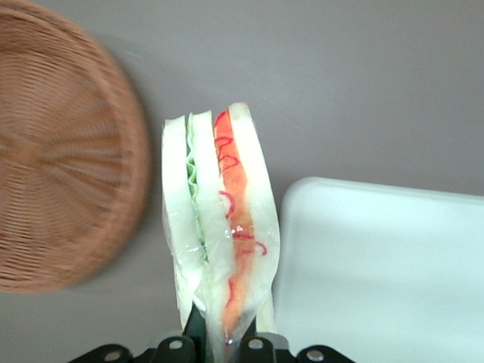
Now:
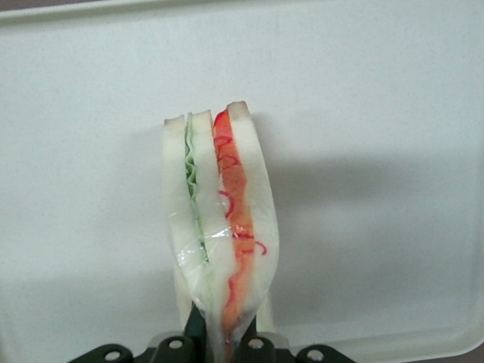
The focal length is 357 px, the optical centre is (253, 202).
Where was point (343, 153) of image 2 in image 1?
out of view
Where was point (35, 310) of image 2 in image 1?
[302, 336]
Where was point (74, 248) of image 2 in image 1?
[341, 306]
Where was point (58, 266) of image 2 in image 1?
[327, 313]
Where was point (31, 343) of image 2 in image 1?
hidden
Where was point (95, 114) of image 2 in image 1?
[384, 237]
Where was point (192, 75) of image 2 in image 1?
[443, 230]
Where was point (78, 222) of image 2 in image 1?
[350, 292]
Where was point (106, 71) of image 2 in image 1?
[399, 218]
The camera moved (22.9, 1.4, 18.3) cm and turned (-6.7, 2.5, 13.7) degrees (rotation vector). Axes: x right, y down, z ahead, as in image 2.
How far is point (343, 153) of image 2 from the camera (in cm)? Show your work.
Same point in image 1: out of view, so can't triangulate
Estimated depth ≈ 23.7 cm
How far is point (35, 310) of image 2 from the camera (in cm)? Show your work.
Same point in image 1: (302, 336)
Lens distortion: small
Corrected for the turn = (302, 336) rotated by (6.7, -2.5, -13.7) degrees = (309, 277)
Parallax in x = 309 - 35 = 274 px
Pixels from centre = 309 - 253 = 56 px
Depth = (focal length · move right - pixels from centre · move ahead) / parallax = (357 · 22.9 - 56 · 18.3) / 274 = (8175.3 - 1024.8) / 274 = 7150.5 / 274 = 26.1 cm
